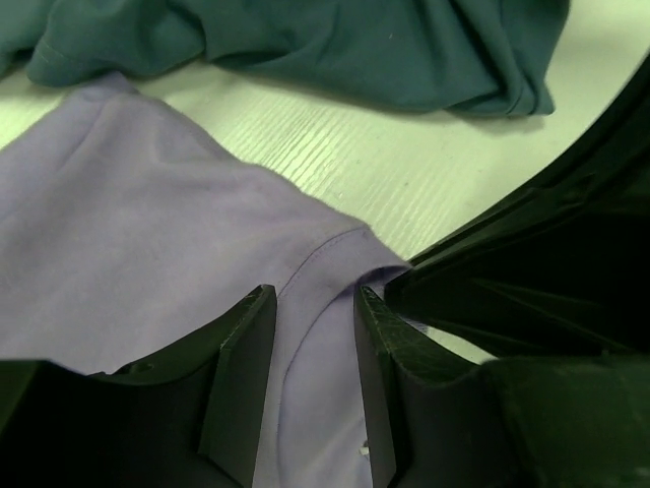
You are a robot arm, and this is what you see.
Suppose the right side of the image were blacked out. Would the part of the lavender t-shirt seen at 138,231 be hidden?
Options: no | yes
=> no
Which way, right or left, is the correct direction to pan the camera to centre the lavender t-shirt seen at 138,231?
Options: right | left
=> left
